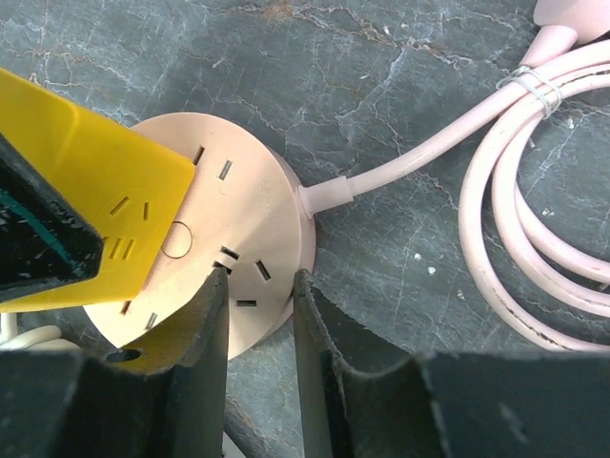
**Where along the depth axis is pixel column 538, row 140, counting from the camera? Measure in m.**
The camera is 0.160 meters from pixel column 538, row 140.

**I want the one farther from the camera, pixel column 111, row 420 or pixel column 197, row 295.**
I think pixel column 197, row 295.

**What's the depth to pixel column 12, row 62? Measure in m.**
I'd say 0.231 meters.

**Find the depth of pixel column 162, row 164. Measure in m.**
That's 0.130 meters.

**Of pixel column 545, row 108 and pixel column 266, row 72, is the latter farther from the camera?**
yes

